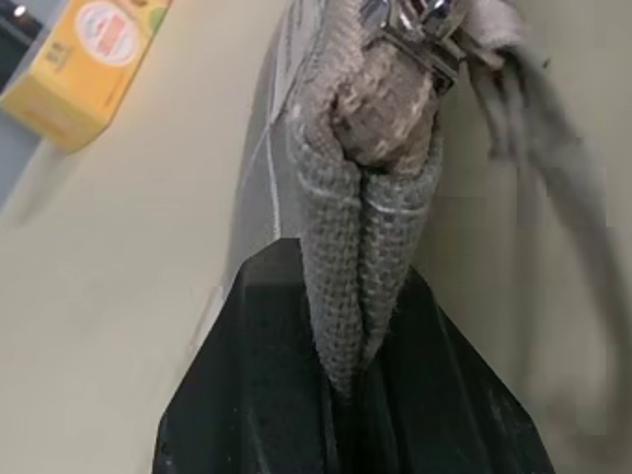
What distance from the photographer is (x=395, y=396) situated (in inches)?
2.62

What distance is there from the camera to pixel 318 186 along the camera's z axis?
6.5cm

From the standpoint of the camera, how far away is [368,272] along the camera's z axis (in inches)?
2.62

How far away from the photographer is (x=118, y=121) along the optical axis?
43.9 centimetres

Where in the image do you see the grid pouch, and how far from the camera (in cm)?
[398, 30], 6.5 cm

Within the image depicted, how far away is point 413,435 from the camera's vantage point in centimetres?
6.4

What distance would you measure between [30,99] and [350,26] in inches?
16.80

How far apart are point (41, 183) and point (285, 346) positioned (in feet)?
1.575

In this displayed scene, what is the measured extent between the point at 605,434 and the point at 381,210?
0.206ft

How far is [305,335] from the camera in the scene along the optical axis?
7.1cm

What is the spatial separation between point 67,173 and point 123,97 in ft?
0.200

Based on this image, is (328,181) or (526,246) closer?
(328,181)

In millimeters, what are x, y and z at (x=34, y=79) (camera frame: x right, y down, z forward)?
(-171, -96, 430)

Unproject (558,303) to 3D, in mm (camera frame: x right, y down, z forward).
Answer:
(39, 11, 125)

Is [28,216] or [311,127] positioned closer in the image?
[311,127]

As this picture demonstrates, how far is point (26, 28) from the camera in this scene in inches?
32.88

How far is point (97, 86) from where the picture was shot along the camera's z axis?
17.75 inches

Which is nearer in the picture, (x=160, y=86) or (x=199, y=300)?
(x=199, y=300)
